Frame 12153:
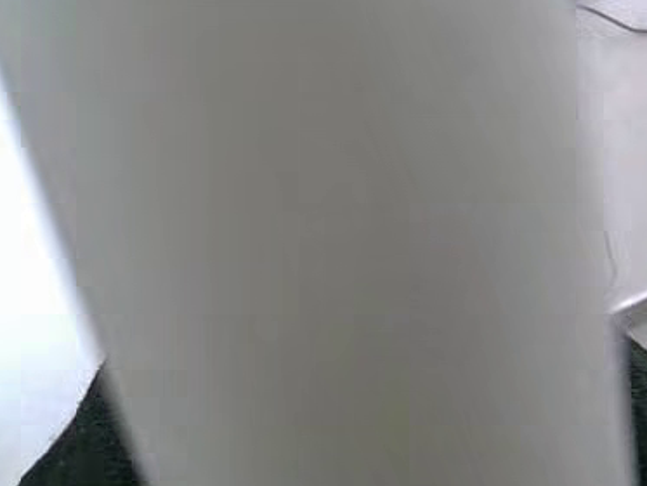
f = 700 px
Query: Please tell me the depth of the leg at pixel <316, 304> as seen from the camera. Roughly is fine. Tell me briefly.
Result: 61 mm.
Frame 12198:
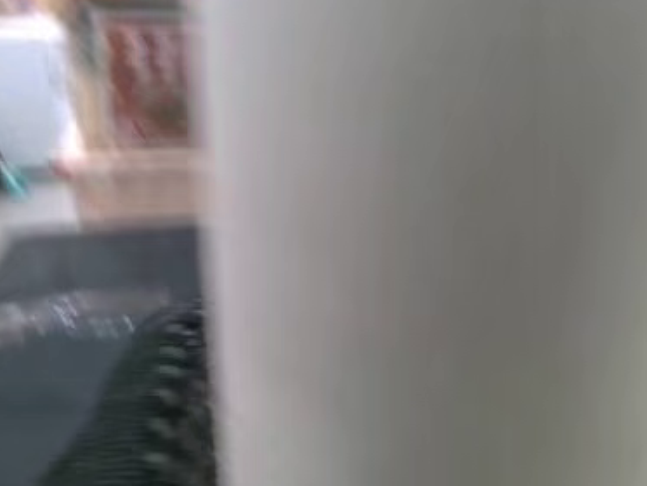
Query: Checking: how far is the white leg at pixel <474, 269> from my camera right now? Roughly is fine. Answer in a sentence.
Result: It's about 52 mm away.
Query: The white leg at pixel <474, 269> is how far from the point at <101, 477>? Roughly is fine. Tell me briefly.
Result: Somewhere around 37 mm.
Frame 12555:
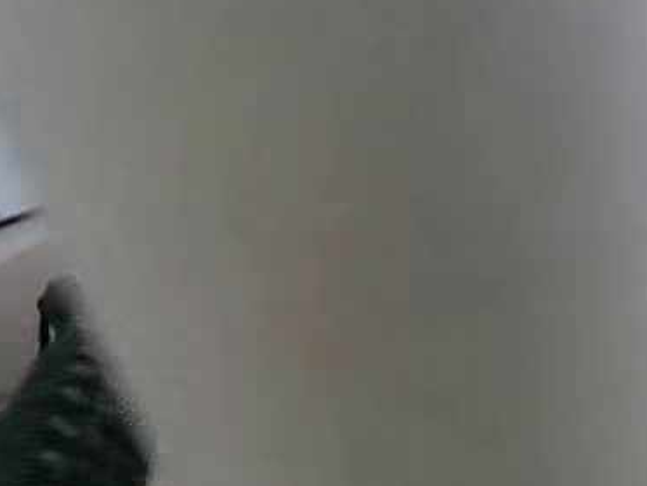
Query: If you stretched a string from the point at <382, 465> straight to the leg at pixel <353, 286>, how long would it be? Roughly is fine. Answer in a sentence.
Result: That's roughly 14 mm.
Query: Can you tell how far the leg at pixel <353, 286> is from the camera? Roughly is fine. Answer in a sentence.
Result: It's about 43 mm away.
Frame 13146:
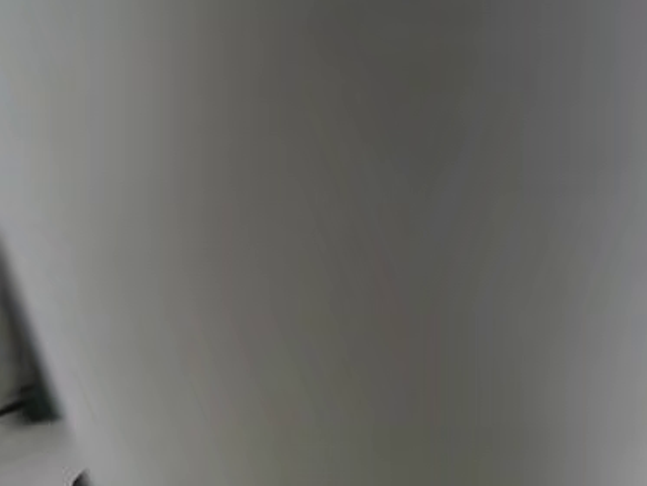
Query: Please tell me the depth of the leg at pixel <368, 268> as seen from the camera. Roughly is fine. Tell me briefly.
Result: 42 mm.
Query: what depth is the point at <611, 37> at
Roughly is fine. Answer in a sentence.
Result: That's 39 mm.
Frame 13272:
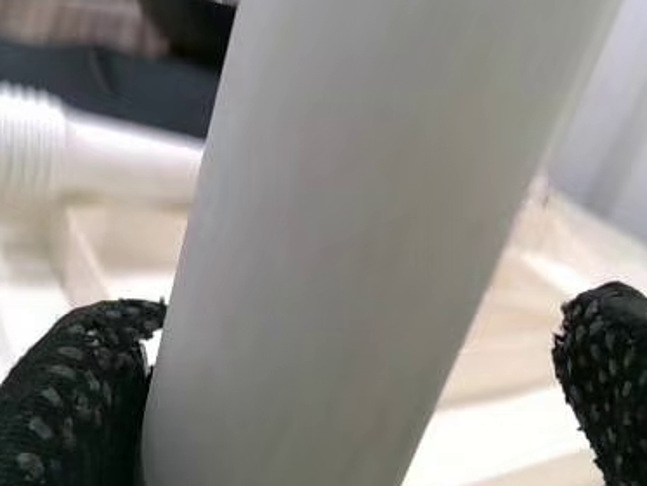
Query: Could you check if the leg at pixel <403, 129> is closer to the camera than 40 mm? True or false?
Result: False.
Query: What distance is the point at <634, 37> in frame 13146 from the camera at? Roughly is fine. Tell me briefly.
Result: Somewhere near 40 mm.
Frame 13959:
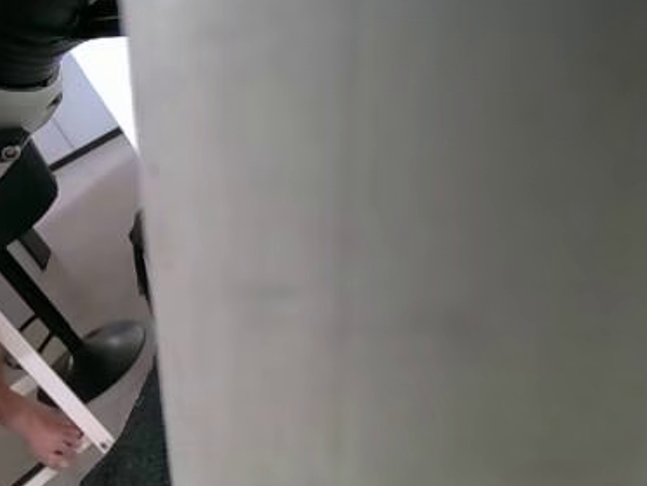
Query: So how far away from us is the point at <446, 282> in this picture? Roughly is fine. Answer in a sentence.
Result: I'd estimate 50 mm.
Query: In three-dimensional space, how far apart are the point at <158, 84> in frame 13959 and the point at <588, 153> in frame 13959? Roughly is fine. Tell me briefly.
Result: Roughly 31 mm.
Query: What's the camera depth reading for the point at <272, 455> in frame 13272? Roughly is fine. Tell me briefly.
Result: Maybe 71 mm.
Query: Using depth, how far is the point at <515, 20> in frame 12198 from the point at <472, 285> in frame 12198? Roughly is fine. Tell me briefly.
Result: Estimated: 19 mm.
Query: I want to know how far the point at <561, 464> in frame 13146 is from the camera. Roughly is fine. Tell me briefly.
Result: Depth: 48 mm.
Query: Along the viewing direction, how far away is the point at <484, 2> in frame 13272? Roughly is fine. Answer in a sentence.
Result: I'd estimate 61 mm.
